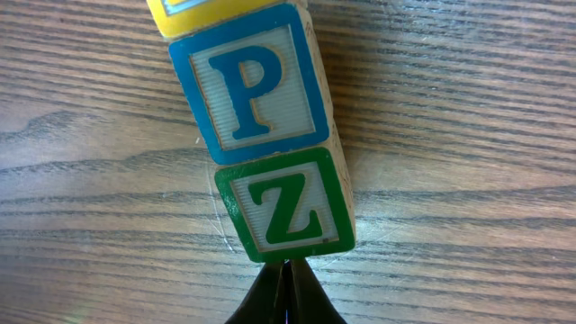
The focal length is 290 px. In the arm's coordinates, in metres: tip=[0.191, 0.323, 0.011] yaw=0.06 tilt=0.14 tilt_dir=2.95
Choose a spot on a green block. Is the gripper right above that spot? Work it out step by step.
Green block: at (283, 193)
Spot straight below the gripper: (291, 231)
Error right in the picture ≈ 0.001 m
Error up in the picture ≈ 0.034 m
Picture right, in the arm's axes = (cos(yaw), sin(yaw)) = (cos(0.06), sin(0.06)) = (0.998, 0.060)
Picture up, in the arm's axes = (-sin(yaw), cos(yaw)) = (-0.060, 0.998)
Move = error right · picture right + error up · picture up = 0.001 · (0.998, 0.060) + 0.034 · (-0.060, 0.998) = (-0.001, 0.034) m
New position = tip + move = (0.191, 0.323) + (-0.001, 0.034) = (0.190, 0.357) m
Distance to move = √((-0.001)² + 0.034²) = 0.034 m
Lined up (within 0.02 m)? 0.034 ≥ 0.02, so no
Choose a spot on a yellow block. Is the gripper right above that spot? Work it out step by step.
Yellow block: at (183, 16)
Spot straight below the gripper: (291, 231)
Error right in the picture ≈ -0.020 m
Error up in the picture ≈ 0.073 m
Picture right, in the arm's axes = (cos(yaw), sin(yaw)) = (cos(0.06), sin(0.06)) = (0.998, 0.060)
Picture up, in the arm's axes = (-sin(yaw), cos(yaw)) = (-0.060, 0.998)
Move = error right · picture right + error up · picture up = -0.020 · (0.998, 0.060) + 0.073 · (-0.060, 0.998) = (-0.024, 0.072) m
New position = tip + move = (0.191, 0.323) + (-0.024, 0.072) = (0.167, 0.395) m
Distance to move = √((-0.024)² + 0.072²) = 0.076 m
Lined up (within 0.02 m)? 0.076 ≥ 0.02, so no
